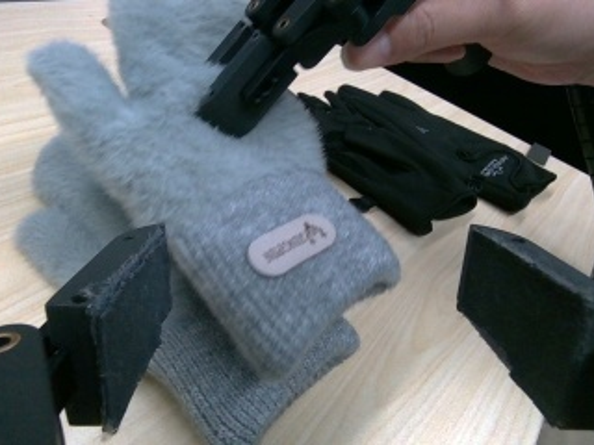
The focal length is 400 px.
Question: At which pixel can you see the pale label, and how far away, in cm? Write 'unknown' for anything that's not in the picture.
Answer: (290, 245), 14.2 cm

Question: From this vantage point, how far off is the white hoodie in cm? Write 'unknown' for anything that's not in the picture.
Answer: unknown

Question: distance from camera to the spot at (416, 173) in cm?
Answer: About 33.4 cm

